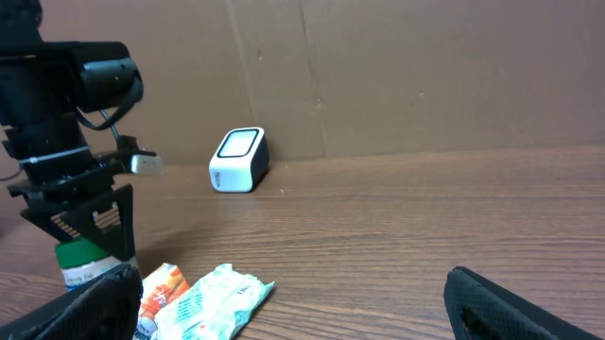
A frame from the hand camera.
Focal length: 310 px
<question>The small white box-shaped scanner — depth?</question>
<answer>56.1 centimetres</answer>
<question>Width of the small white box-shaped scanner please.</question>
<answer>11.3 centimetres</answer>
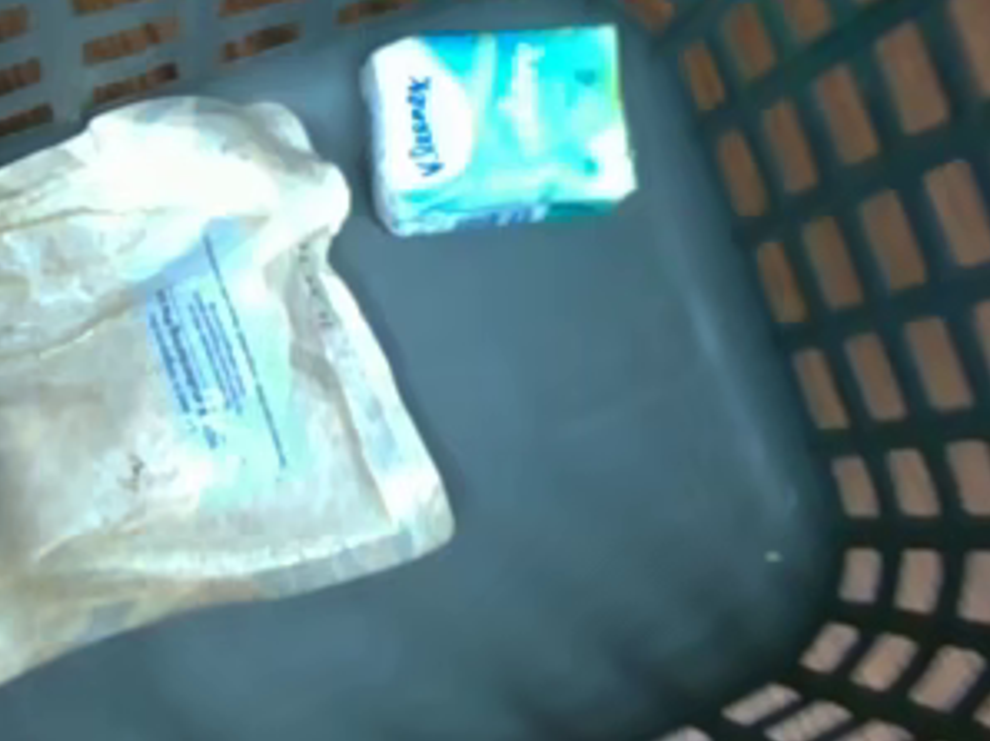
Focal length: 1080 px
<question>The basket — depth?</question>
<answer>29.7 centimetres</answer>
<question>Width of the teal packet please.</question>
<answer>5.3 centimetres</answer>
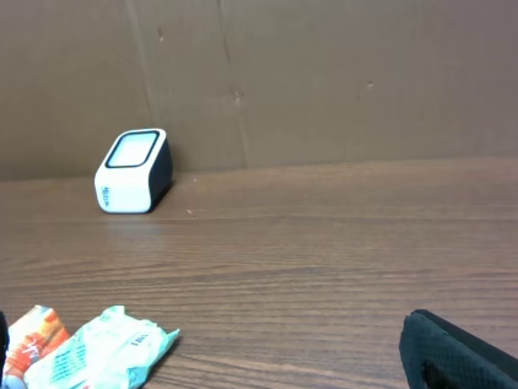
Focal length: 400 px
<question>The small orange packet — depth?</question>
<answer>31.4 centimetres</answer>
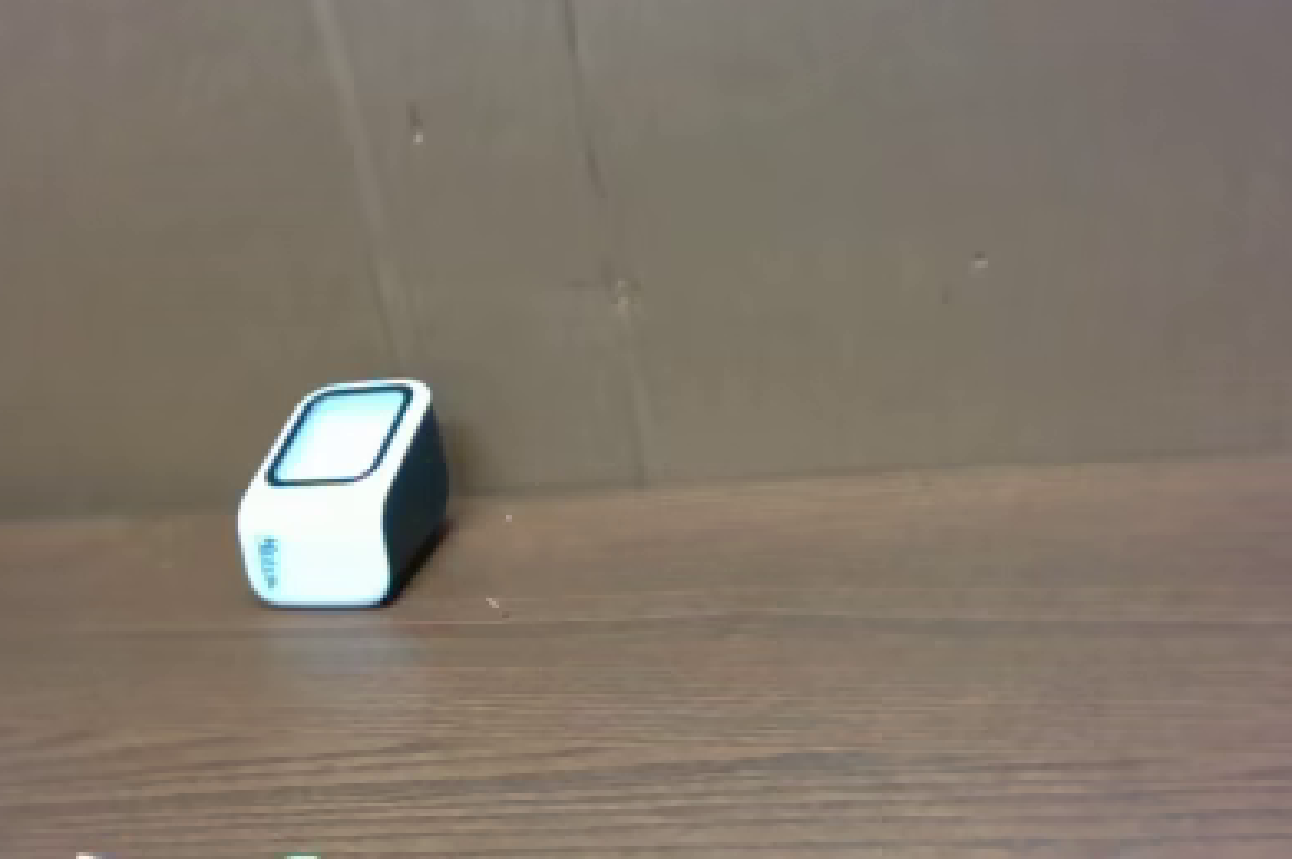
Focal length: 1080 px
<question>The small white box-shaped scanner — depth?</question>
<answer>56.1 centimetres</answer>
